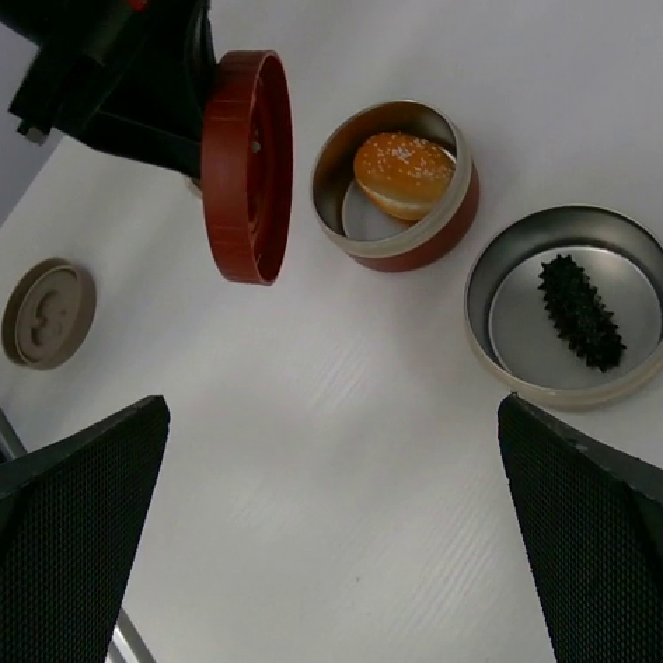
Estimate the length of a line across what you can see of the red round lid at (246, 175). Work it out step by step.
Actual span: about 10.3 cm
Opposite edges: (246, 52), (246, 281)
Apparent span = 281 - 52 = 229 px
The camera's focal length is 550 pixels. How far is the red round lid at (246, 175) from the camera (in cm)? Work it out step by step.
Distance = focal length * actual span / apparent span = 550 * 10.3 / 229 = 24.7 cm
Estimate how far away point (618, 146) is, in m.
0.360
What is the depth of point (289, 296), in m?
0.443
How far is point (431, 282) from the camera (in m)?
0.392
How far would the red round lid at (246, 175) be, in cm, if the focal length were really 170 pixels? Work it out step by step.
Distance = focal length * actual span / apparent span = 170 * 10.3 / 229 = 7.6 cm
